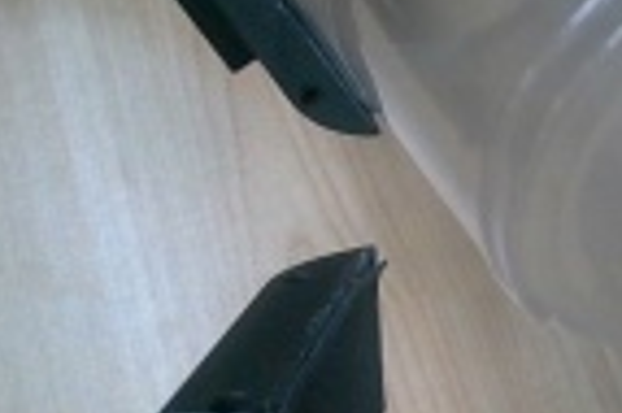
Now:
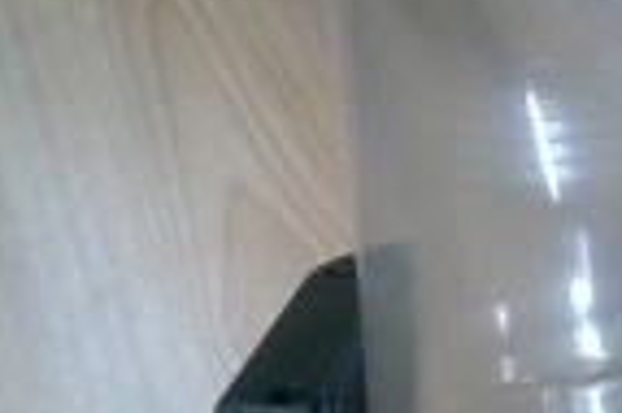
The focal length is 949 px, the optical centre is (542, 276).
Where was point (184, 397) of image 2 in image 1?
out of view
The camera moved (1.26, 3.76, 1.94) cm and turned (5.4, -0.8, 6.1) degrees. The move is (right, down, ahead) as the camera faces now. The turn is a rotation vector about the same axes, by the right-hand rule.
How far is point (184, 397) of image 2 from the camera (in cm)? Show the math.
Match in image 1: out of view, so can't triangulate
Estimated depth ≈ 19.3 cm
